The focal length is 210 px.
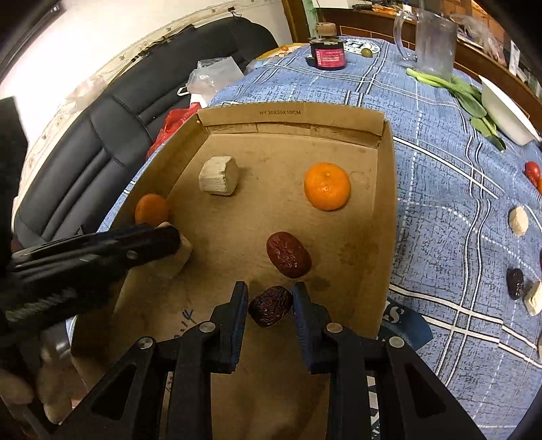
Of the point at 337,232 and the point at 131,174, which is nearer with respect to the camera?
the point at 337,232

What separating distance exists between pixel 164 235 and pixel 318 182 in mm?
102

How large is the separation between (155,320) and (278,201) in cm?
13.7

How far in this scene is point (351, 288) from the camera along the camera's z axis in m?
0.12

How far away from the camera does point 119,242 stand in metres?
0.08

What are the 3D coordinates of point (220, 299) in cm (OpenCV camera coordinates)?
(-3.2, 4.5, 13.5)

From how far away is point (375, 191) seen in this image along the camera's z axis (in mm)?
145

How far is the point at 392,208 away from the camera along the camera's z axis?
10.5 cm

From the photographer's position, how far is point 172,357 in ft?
0.20

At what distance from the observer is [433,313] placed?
98 millimetres

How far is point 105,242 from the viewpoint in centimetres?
7.7

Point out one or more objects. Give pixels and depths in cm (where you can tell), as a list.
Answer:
- cardboard box (384, 216): 11.3 cm
- dark wrinkled date (270, 305): 11.3 cm
- small orange (326, 185): 12.9 cm
- red date (287, 254): 12.2 cm
- blue-checked tabletop (450, 189)
- pale chunk (218, 175): 14.9 cm

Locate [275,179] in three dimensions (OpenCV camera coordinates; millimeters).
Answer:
(7, -45, 170)

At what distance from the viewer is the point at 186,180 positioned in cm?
20.0

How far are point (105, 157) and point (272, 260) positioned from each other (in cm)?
97.4

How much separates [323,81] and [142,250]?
1.021ft

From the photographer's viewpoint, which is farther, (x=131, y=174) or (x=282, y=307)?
(x=131, y=174)

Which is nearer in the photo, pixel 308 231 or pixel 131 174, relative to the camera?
pixel 308 231
